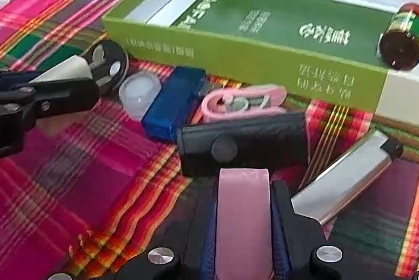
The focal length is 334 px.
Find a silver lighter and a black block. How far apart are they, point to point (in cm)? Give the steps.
Silver lighter: pixel (350, 172), depth ≈ 15.4 cm
Black block: pixel (242, 145), depth ≈ 16.0 cm
Offset in the image plane ≈ 5.4 cm
Depth offset = 16.0 - 15.4 = 0.6 cm
Total distance = √(offset in the image plane² + depth offset²) = √(5.4² + 0.6²) = 5.4 cm
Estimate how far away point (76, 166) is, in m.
0.181
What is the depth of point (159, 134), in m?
0.184
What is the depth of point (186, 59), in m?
0.222
